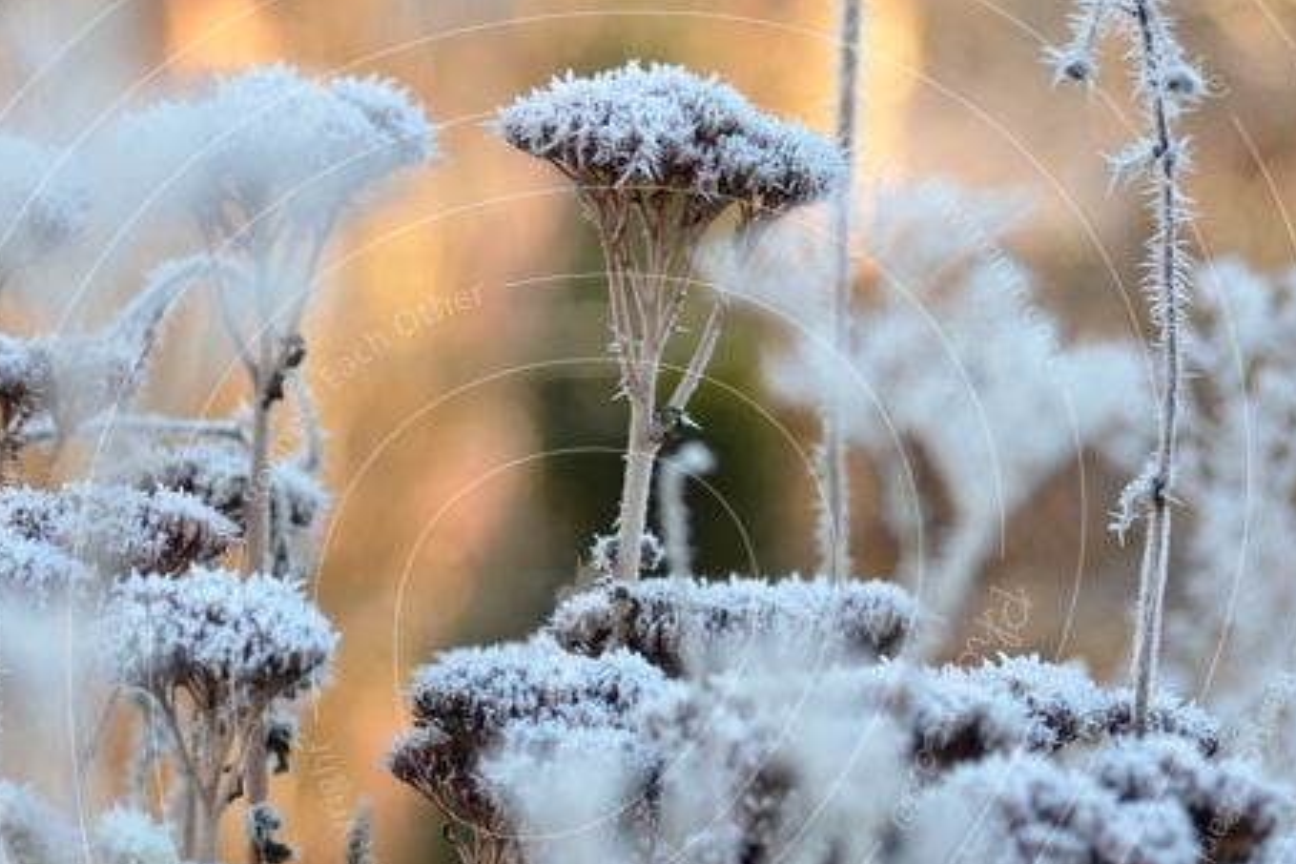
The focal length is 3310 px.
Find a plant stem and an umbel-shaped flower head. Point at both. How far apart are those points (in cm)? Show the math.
Plant stem: at (258, 753), depth ≈ 71.8 cm
Umbel-shaped flower head: at (670, 144), depth ≈ 70.3 cm
Offset across the image ≈ 15.7 cm
Depth offset = 71.8 - 70.3 = 1.5 cm
Total distance = sqrt(offset across the image^2 + depth offset^2) = sqrt(15.7^2 + 1.5^2) = 15.8 cm
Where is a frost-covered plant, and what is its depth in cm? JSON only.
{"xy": [662, 224], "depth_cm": 72.5}
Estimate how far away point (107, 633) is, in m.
0.679
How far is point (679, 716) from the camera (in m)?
0.670
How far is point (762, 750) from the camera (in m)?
0.662
